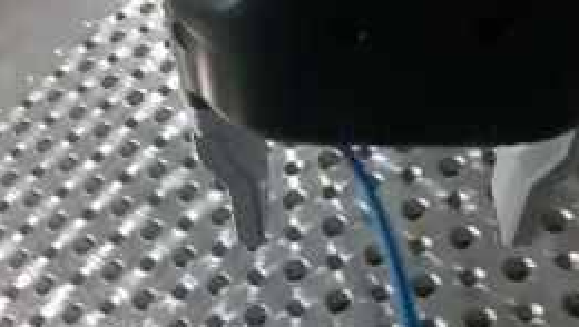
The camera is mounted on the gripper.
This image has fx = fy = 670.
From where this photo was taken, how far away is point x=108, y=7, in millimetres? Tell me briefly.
About 348 mm from the camera.

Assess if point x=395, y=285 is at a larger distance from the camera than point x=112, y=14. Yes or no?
No.

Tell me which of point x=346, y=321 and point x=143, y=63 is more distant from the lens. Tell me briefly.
Looks like point x=143, y=63.

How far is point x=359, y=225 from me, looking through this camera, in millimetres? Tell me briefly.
Maybe 228 mm.

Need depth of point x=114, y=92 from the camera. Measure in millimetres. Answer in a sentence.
Its depth is about 311 mm.

